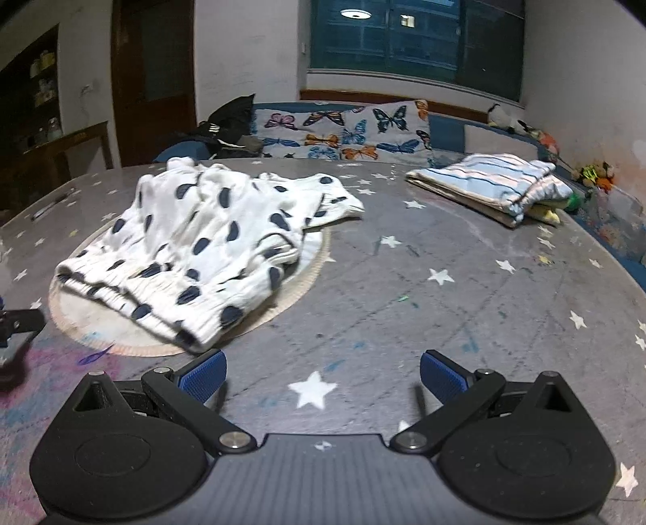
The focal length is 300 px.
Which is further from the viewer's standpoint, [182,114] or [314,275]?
[182,114]

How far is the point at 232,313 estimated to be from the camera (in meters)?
0.179

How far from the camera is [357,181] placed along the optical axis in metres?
0.445

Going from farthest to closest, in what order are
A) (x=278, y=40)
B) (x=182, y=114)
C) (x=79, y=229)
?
1. (x=182, y=114)
2. (x=278, y=40)
3. (x=79, y=229)

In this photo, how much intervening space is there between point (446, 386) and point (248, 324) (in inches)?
5.29

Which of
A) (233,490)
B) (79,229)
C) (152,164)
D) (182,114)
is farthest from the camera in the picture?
(182,114)

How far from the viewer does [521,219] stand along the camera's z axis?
0.338m

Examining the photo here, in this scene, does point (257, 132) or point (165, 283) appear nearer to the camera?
point (165, 283)

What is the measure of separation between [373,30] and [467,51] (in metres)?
0.901

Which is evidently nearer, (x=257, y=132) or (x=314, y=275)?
(x=314, y=275)

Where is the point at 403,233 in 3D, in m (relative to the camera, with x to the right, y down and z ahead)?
(0.085, -0.048, 0.308)

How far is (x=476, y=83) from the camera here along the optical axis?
2104mm

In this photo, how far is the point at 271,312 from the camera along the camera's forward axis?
20.6 cm

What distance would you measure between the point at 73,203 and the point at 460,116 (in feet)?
7.947

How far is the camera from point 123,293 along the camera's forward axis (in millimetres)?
211

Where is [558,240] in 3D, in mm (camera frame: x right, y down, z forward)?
(340, -56, 331)

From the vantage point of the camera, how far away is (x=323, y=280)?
0.779 feet

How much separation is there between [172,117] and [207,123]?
84.8 cm

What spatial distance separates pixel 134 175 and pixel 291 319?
1.794ft

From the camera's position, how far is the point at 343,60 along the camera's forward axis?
2151 mm

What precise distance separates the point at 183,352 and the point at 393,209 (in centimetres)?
28.9

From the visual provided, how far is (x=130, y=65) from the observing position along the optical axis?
1671 mm

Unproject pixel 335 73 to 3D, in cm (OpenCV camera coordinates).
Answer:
(10.4, -172.1, 208.9)
